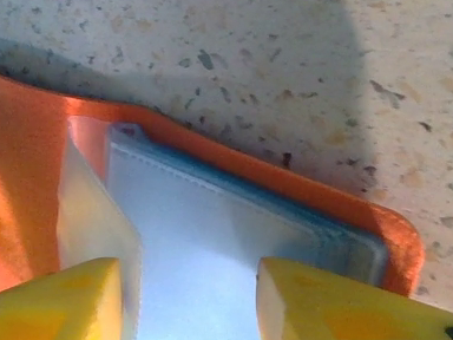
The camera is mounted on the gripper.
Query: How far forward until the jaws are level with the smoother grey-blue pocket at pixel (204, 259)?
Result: 0.013 metres
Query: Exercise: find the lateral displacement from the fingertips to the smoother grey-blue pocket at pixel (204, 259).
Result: 0.004 metres right
